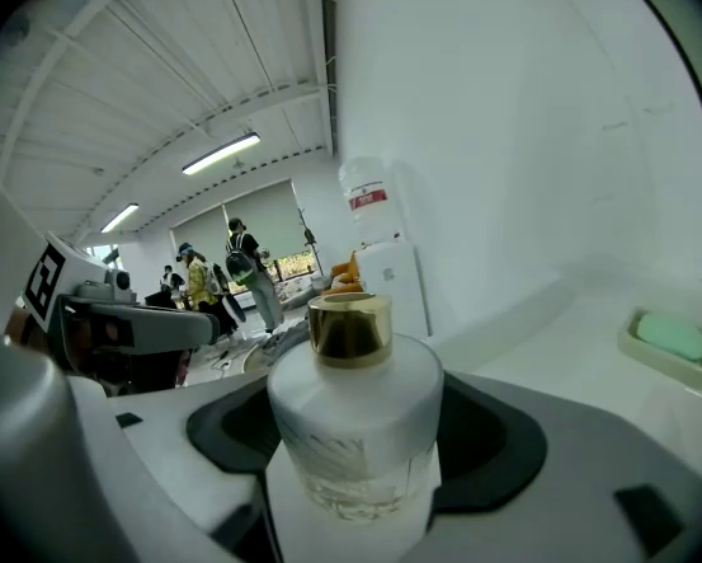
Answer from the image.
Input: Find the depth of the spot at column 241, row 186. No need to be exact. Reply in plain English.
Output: The z-distance from the camera to the spot at column 241, row 186 is 3.7 m.
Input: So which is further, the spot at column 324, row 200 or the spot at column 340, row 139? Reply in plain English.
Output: Comparing the spot at column 340, row 139 and the spot at column 324, row 200, the more distant object is the spot at column 324, row 200.
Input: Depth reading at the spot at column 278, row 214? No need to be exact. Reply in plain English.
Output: Seen from the camera, the spot at column 278, row 214 lies at a depth of 3.9 m.
